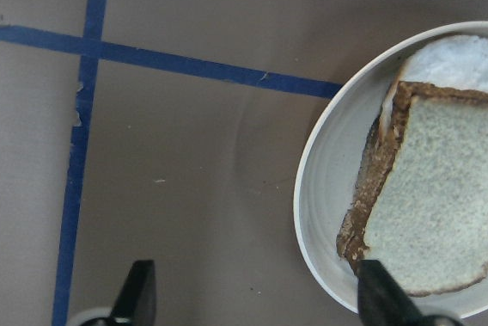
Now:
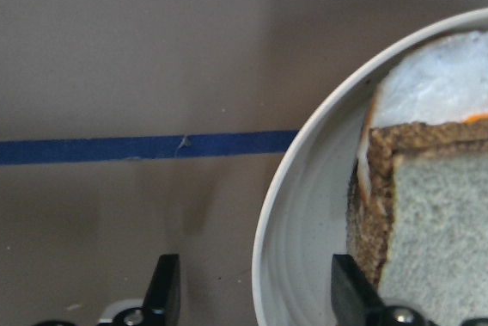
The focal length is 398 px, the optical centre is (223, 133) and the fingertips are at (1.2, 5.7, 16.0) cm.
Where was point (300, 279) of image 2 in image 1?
[321, 193]
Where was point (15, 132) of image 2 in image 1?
[156, 46]
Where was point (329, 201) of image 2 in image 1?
[353, 140]
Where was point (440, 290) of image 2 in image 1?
[420, 203]
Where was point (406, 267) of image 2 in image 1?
[402, 179]
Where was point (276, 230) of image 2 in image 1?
[314, 152]
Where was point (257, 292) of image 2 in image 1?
[297, 193]
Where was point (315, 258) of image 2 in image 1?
[334, 180]
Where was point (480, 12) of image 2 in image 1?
[483, 22]
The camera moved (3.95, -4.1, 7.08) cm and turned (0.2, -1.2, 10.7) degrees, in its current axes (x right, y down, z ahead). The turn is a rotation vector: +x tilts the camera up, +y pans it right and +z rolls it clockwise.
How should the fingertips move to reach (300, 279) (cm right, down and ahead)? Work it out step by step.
Match in image 1: (321, 193)
Lens distortion: small
Without the rotation = (321, 193) rotated by (-0.2, 1.2, -10.7) degrees = (340, 175)
Shift in y = 175 − 279 = -104 px
Pixels from centre = 175 − 133 = 42 px
Depth = (focal length × move down − pixels from centre × move ahead) / shift = (398 × (-4.1) − 42 × 7.08) / (-104) = (-1631.8 − 297.36) / (-104) = -1929.16 / (-104) = 18.5 cm
Right of the camera = (x − centre x) × depth / focal length = (300 − 223) × 18.5 / 398 = 3.6 cm
Down from the camera = (y − centre y) × depth / focal length = (279 − 133) × 18.5 / 398 = 6.8 cm
From the fingertips = (right, down, depth) − fingertips = (3.6, 6.8, 18.5) − (1.2, 5.7, 16.0) = (2.4, 1.1, 2.5) cm
If I closed now, would that point be between the fingertips? no
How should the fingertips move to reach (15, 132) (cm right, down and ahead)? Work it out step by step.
Match in image 1: (156, 46)
Lens distortion: small
Without the rotation = (156, 46) rotated by (-0.2, 1.2, -10.7) degrees = (150, 61)
Shift in x = 150 − 15 = 135 px
Pixels from centre = 150 − 223 = -73 px
Depth = (focal length × move right − pixels from centre × move ahead) / shift = (398 × 3.95 − (-73) × 7.08) / 135 = (1572.1 − (-516.84)) / 135 = 2088.94 / 135 = 15.5 cm
Right of the camera = (x − centre x) × depth / focal length = (15 − 223) × 15.5 / 398 = -8.1 cm
Down from the camera = (y − centre y) × depth / focal length = (132 − 133) × 15.5 / 398 = 0.0 cm
From the fingertips = (right, down, depth) − fingertips = (-8.1, 0.0, 15.5) − (1.2, 5.7, 16.0) = (-9.3, -5.7, -0.5) cm
If I closed now, would that point be between the fingertips? no
